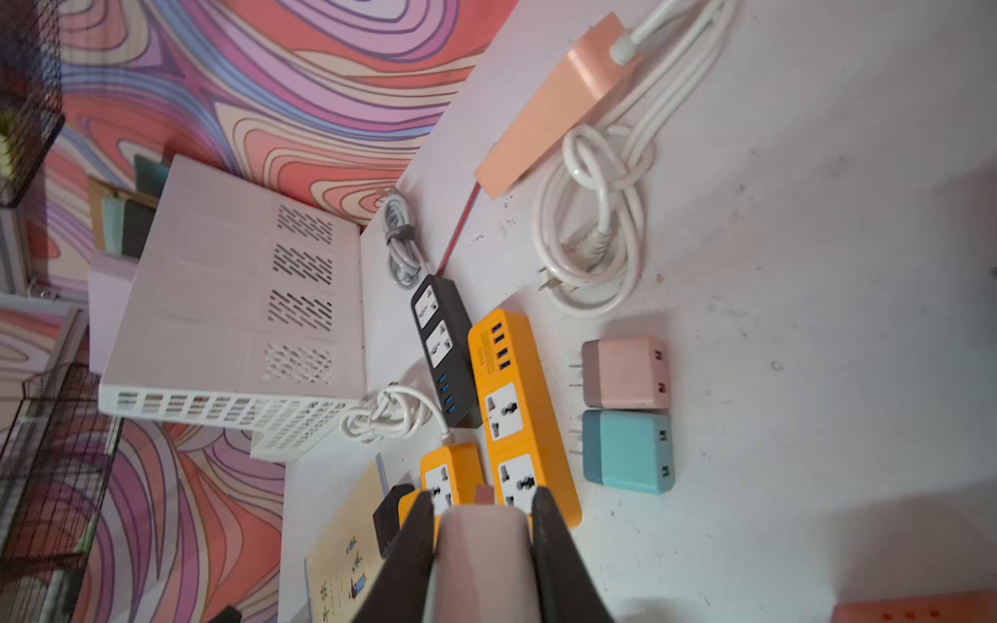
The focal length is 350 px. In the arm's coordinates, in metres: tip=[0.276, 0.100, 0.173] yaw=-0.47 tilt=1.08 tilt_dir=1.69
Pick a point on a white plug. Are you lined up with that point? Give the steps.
White plug: at (480, 555)
Where the gripper would land if lowered vertically: (692, 481)
Offset right in the picture ≈ 0.017 m, ignoring height (the point only appears left of the landing spot because of the viewpoint)
Offset up in the picture ≈ -0.004 m
Picture right, in the arm's axes = (cos(yaw), sin(yaw)) = (cos(-0.47), sin(-0.47)) = (0.892, -0.453)
Picture up, in the arm's axes = (-sin(yaw), cos(yaw)) = (0.453, 0.892)
Move = offset right · picture right + offset up · picture up = 0.017 · (0.892, -0.453) + (-0.004) · (0.453, 0.892) = (0.013, -0.011) m
New position = tip + move = (0.276, 0.100) + (0.013, -0.011) = (0.289, 0.089) m
Length of the move = √(0.013² + (-0.011)²) = 0.017 m
Lined up (within 0.02 m)? 0.017 < 0.02, so yes
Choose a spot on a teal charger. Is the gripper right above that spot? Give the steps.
Teal charger: at (625, 451)
Where the gripper would land if lowered vertically: (692, 481)
Offset right in the picture ≈ -0.026 m
Offset up in the picture ≈ 0.015 m
Picture right, in the arm's axes = (cos(yaw), sin(yaw)) = (cos(-0.47), sin(-0.47)) = (0.892, -0.453)
Picture up, in the arm's axes = (-sin(yaw), cos(yaw)) = (0.453, 0.892)
Move = offset right · picture right + offset up · picture up = -0.026 · (0.892, -0.453) + 0.015 · (0.453, 0.892) = (-0.016, 0.025) m
New position = tip + move = (0.276, 0.100) + (-0.016, 0.025) = (0.260, 0.125) m
Length of the move = √((-0.016)² + 0.025²) = 0.030 m
Lined up (within 0.02 m)? 0.030 ≥ 0.02, so no
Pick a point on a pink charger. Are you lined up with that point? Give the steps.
Pink charger: at (622, 372)
Where the gripper would land if lowered vertically: (692, 481)
Offset right in the picture ≈ -0.022 m
Offset up in the picture ≈ 0.058 m
Picture right, in the arm's axes = (cos(yaw), sin(yaw)) = (cos(-0.47), sin(-0.47)) = (0.892, -0.453)
Picture up, in the arm's axes = (-sin(yaw), cos(yaw)) = (0.453, 0.892)
Move = offset right · picture right + offset up · picture up = -0.022 · (0.892, -0.453) + 0.058 · (0.453, 0.892) = (0.007, 0.062) m
New position = tip + move = (0.276, 0.100) + (0.007, 0.062) = (0.283, 0.162) m
Length of the move = √(0.007² + 0.062²) = 0.062 m
Lined up (within 0.02 m)? 0.062 ≥ 0.02, so no
